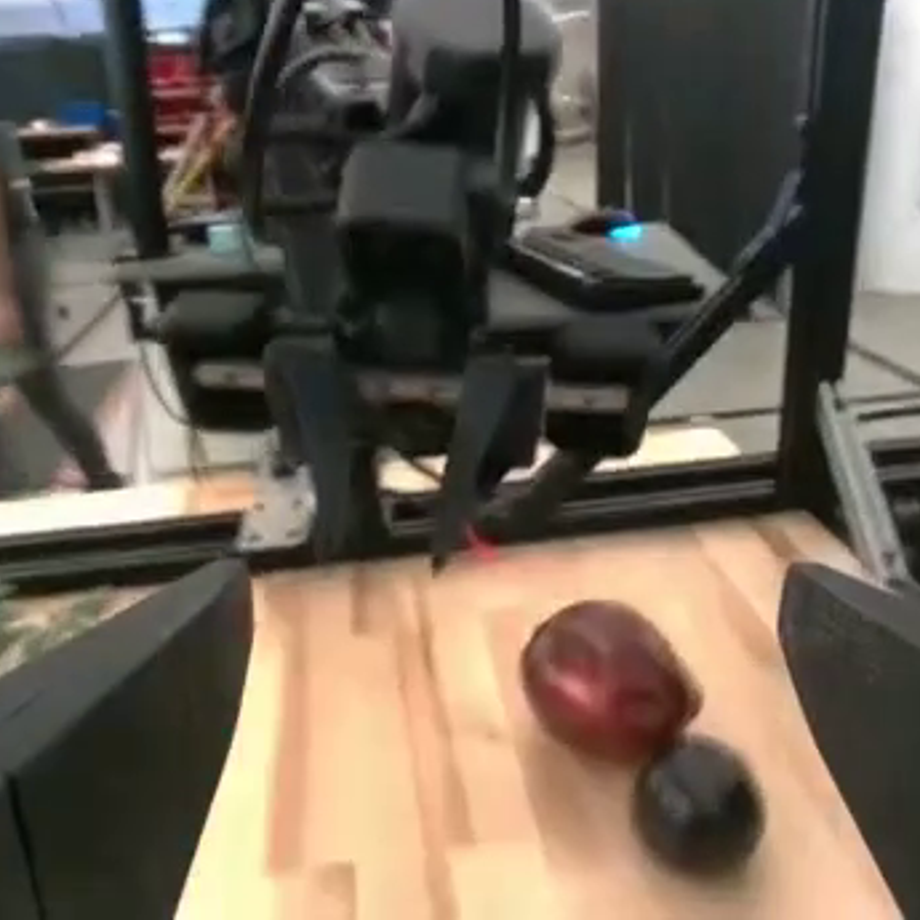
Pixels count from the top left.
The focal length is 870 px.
- Let's figure out how wide the black fruit at (697, 812) is.
- 54 mm
- From where this photo was taken, how far away is the black fruit at (697, 812)?
- 370 mm
